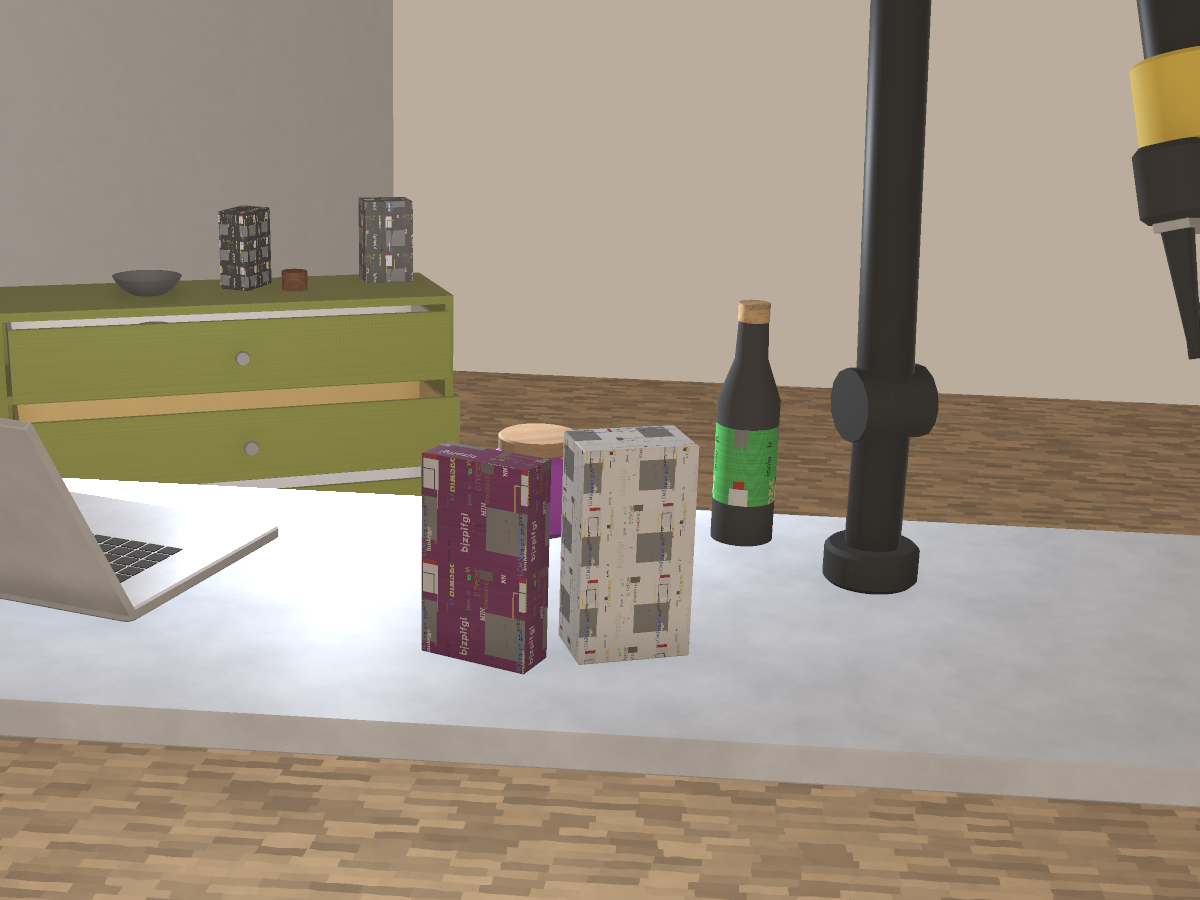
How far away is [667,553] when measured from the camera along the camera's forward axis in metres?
1.263

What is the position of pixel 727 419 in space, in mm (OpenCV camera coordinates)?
(120, -29, 1523)

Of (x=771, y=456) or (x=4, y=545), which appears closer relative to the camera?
(x=4, y=545)

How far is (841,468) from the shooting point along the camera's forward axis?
4938 millimetres

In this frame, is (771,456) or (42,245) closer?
(771,456)

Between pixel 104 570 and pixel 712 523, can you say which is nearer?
pixel 104 570

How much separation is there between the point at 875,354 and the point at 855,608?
8.69 inches

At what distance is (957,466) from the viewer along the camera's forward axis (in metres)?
4.998

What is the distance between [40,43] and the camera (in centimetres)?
463.9

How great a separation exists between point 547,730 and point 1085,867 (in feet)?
6.093

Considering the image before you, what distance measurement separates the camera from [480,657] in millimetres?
1262

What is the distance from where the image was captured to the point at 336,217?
6.181m

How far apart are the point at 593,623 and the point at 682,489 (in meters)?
0.126

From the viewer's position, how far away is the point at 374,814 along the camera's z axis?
2822 mm

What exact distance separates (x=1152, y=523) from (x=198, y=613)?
3.687m

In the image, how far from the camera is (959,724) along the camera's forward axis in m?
1.189

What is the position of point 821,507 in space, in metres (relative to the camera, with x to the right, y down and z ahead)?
(0.625, 0.162, 4.562)
